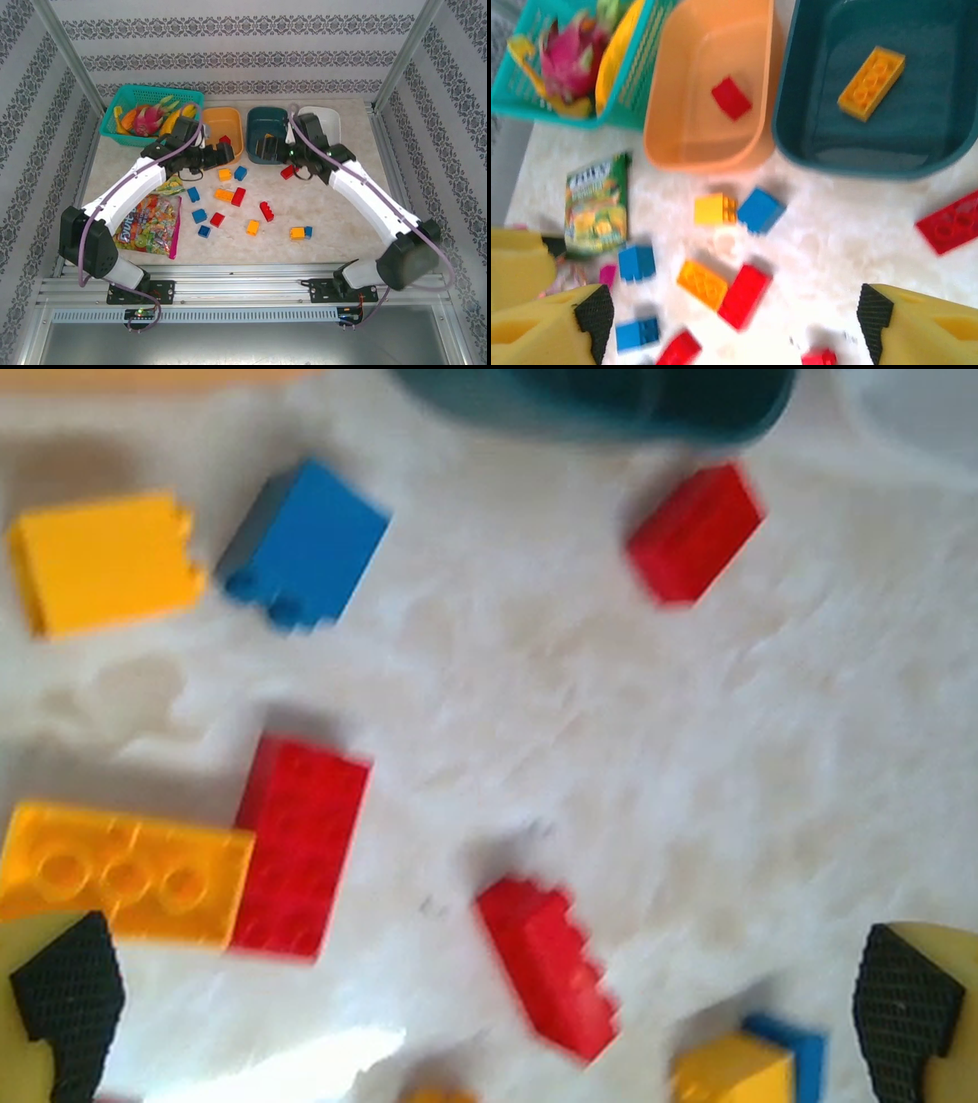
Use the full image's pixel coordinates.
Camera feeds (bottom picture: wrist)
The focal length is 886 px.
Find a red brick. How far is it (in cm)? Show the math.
Position in the image: (548, 962)
Edge pixels: (510, 876), (591, 1061)
Size in the image = sqrt((591 - 510)**2 + (1061 - 876)**2) = 202 px
True size ~ 7.0 cm
Distance = focal length * true size / size in the image = 886 * 7.0 / 202 = 30.7 cm
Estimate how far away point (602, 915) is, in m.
0.36
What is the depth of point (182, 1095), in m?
0.26
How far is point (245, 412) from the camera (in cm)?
27.8
